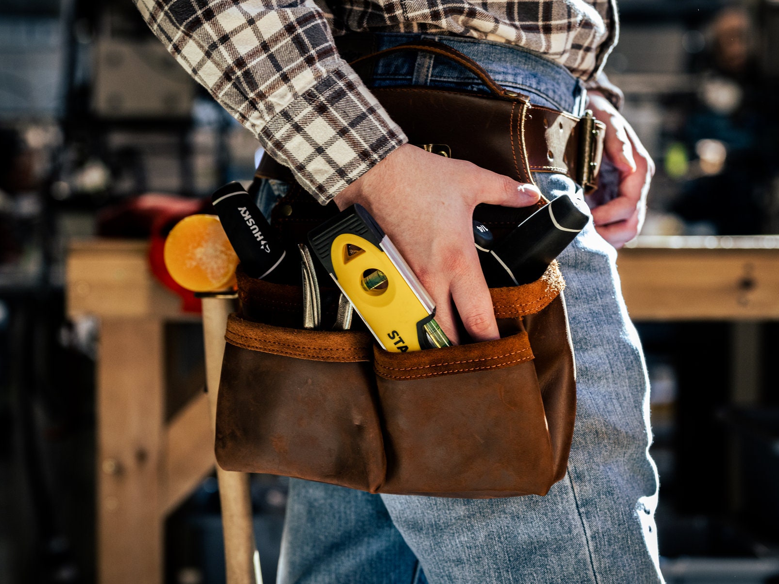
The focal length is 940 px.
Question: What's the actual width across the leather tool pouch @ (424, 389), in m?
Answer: 0.275 meters

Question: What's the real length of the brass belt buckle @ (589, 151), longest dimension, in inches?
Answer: 2.7 inches

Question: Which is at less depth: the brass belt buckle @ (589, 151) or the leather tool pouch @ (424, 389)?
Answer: The leather tool pouch

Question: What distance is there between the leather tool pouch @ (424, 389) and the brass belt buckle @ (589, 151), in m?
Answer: 0.267 meters

